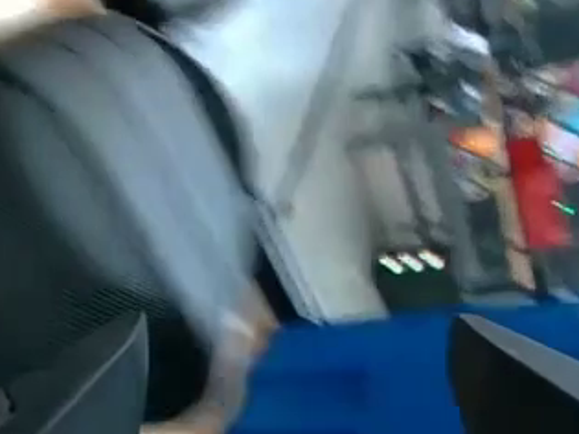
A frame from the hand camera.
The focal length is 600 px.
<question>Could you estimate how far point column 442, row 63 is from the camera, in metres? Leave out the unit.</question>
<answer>3.565</answer>
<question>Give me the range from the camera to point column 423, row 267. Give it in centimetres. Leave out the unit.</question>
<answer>358.1</answer>
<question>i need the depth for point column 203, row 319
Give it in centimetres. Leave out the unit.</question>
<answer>14.7</answer>
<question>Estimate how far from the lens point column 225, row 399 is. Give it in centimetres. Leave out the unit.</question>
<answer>25.4</answer>
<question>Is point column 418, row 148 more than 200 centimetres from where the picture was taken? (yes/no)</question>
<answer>yes</answer>
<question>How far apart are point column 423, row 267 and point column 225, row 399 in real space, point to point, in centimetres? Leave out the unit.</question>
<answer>343.3</answer>
